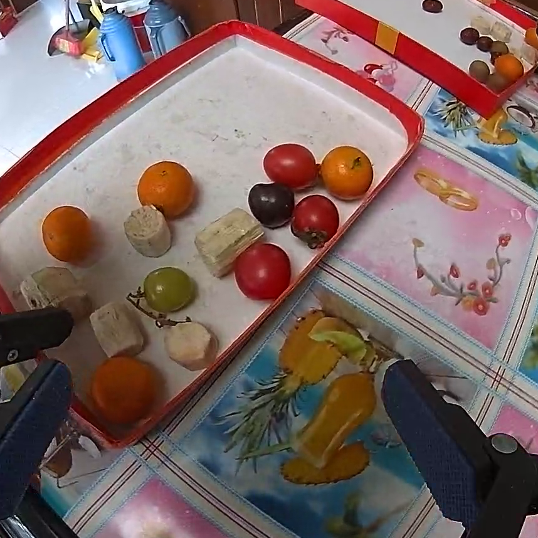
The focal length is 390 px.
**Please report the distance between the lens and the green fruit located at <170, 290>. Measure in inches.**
Roughly 8.2 inches from the viewpoint.

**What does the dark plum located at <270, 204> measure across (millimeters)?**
It measures about 27 millimeters.

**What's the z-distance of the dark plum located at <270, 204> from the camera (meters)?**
Approximately 0.229 meters.

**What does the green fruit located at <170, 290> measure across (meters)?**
Looks like 0.031 meters.

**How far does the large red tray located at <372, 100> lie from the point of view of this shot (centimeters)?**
Looks like 27.0 centimeters.

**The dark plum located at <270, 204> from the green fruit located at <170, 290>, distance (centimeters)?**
7.8 centimeters

